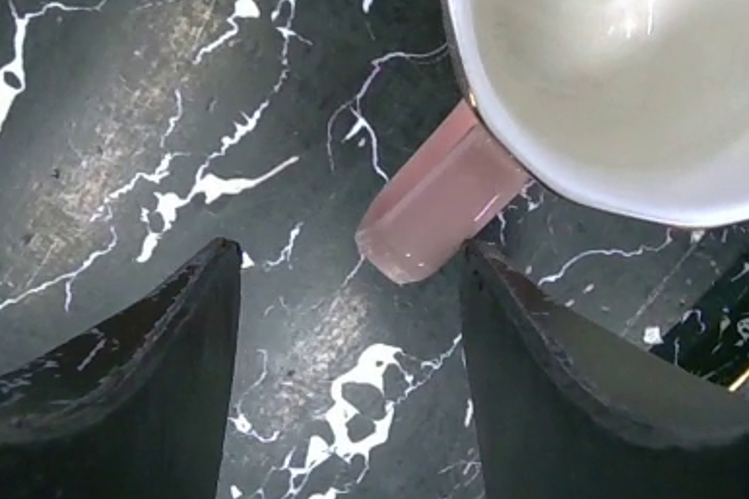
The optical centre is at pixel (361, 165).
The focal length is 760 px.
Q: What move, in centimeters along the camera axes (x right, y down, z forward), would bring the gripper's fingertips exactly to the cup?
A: (7.4, -3.9, 0.1)
